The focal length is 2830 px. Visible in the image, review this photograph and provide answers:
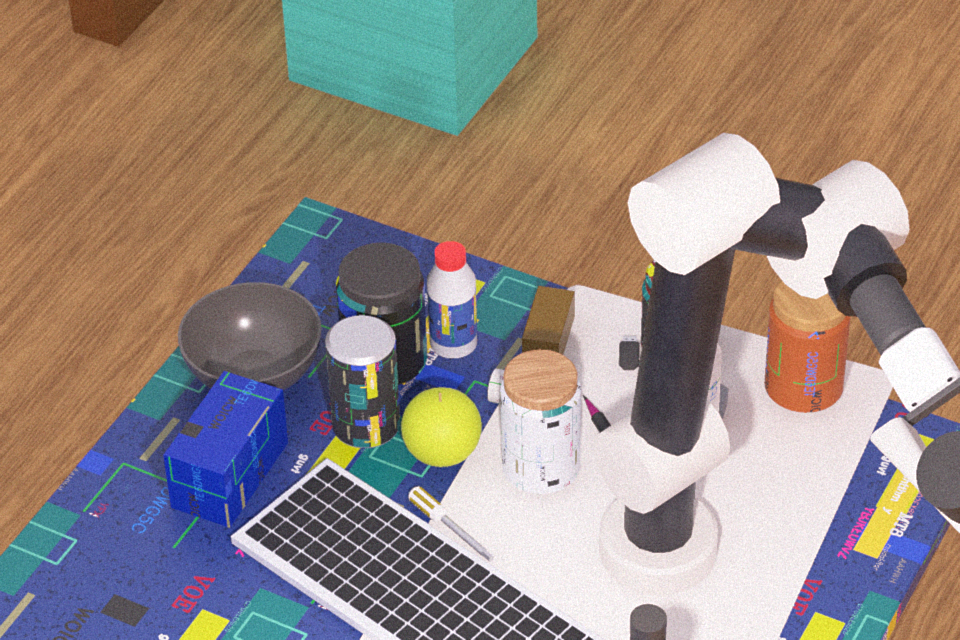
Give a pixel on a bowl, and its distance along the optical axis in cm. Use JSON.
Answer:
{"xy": [250, 334], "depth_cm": 283.2}

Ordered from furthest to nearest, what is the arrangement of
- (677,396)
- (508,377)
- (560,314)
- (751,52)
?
(751,52) > (560,314) > (508,377) > (677,396)

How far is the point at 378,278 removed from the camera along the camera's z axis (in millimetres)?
2719

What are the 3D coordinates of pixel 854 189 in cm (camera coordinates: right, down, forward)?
(30.6, -10.7, 231.1)

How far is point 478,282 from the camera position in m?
2.90

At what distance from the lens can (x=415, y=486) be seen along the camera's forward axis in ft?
8.84

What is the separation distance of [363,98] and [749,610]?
72.45 inches

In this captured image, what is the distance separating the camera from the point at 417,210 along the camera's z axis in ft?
13.47

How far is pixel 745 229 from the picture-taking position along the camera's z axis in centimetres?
226.8

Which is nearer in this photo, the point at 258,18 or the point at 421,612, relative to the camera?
the point at 421,612

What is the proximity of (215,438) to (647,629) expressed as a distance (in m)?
0.55

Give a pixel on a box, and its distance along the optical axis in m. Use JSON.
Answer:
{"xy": [226, 449], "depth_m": 2.631}

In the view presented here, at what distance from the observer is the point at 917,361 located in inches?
87.82

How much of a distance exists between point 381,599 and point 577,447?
0.24 meters

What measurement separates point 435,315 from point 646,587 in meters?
0.38

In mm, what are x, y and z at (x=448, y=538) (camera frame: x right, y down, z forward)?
(-29, 203, 2626)

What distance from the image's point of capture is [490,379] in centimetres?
274.9

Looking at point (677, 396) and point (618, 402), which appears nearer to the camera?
point (677, 396)

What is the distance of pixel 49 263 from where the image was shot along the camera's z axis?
13.258 feet
